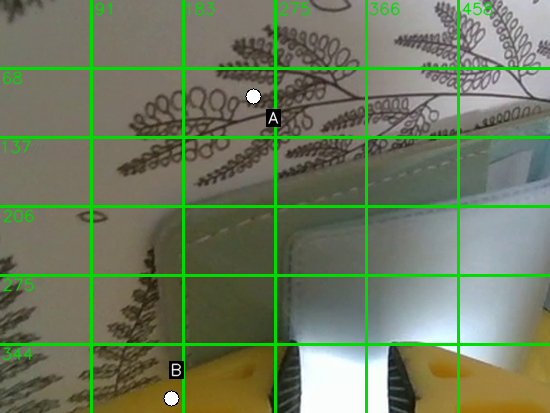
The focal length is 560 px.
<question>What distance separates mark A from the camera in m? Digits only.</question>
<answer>0.071</answer>
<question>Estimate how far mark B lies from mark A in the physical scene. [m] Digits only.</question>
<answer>0.040</answer>
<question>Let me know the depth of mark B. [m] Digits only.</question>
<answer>0.076</answer>
